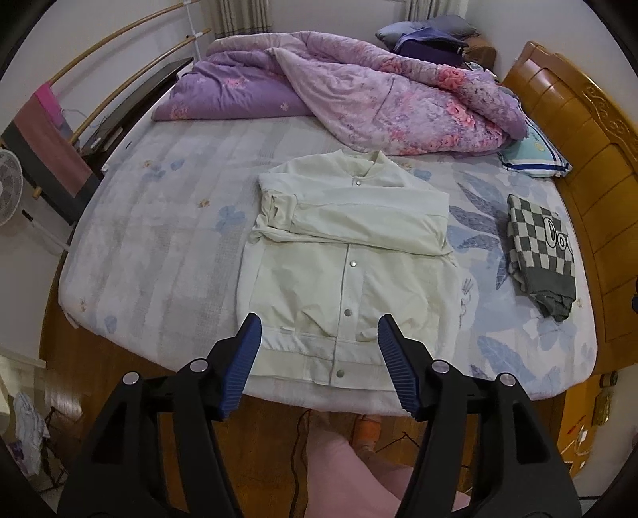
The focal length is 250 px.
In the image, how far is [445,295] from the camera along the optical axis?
51.3 centimetres

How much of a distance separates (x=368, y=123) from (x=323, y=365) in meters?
0.735

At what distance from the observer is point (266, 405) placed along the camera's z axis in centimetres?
86.5

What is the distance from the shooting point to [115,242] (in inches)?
23.05

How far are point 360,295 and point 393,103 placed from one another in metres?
0.664

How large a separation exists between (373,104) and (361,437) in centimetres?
122.8

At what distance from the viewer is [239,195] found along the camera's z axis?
652 mm

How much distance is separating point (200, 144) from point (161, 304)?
594mm

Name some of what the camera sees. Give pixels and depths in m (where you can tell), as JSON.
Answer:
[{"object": "crumpled purple floral quilt", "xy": [379, 104], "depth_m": 0.717}, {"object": "folded checkered sweater", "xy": [538, 247]}, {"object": "bed", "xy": [159, 247], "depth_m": 0.583}, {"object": "cream snap-front jacket", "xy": [351, 247], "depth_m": 0.568}]

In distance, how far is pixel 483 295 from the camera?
1.740 ft

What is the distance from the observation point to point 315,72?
72.1 centimetres

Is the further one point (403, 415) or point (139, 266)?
point (139, 266)

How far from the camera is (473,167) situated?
729 millimetres

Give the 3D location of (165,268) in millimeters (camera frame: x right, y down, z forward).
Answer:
(-408, 32, 556)

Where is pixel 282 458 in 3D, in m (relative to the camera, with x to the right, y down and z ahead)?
(-0.157, 0.843, 0.760)

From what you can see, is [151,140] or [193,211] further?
[151,140]

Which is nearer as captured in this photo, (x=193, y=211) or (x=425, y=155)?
(x=193, y=211)

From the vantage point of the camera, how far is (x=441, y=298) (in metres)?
0.511
